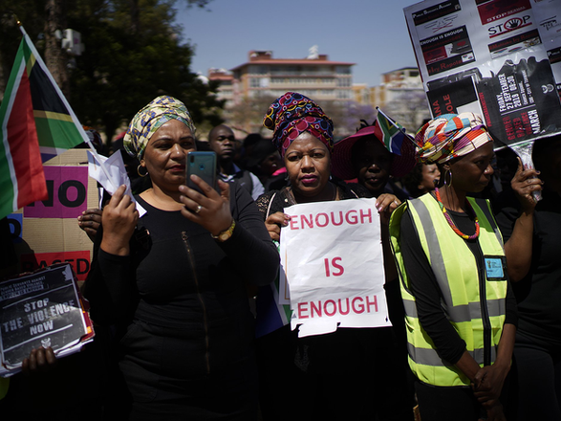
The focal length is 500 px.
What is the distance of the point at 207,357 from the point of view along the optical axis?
7.33ft

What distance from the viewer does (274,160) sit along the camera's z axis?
7953 mm

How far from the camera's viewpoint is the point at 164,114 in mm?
2436

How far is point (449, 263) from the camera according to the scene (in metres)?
2.50

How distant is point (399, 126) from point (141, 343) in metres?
1.84

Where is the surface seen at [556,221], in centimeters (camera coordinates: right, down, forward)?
(163, 6, 296)

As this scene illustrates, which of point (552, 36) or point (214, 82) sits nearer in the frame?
point (552, 36)

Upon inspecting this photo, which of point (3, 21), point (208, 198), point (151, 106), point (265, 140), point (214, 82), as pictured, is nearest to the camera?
point (208, 198)

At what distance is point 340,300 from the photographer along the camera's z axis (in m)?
2.67

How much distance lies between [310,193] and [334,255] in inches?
14.9

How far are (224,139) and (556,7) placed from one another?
4.90 meters

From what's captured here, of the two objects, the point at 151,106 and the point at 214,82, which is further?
the point at 214,82

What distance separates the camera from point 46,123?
92.5 inches

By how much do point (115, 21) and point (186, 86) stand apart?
4237mm

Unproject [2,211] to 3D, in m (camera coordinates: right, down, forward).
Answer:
(-1.20, 0.01, 2.17)

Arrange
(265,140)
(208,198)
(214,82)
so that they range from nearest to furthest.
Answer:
1. (208,198)
2. (265,140)
3. (214,82)

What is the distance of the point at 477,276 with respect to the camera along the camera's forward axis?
2528mm

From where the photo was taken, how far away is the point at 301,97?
2.90 metres

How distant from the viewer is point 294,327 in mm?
2596

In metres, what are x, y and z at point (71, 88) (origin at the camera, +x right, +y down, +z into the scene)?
(-5.55, -3.23, 13.29)

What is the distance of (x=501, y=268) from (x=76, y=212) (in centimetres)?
238

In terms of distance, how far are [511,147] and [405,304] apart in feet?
3.65

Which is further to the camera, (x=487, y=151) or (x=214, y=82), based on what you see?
(x=214, y=82)
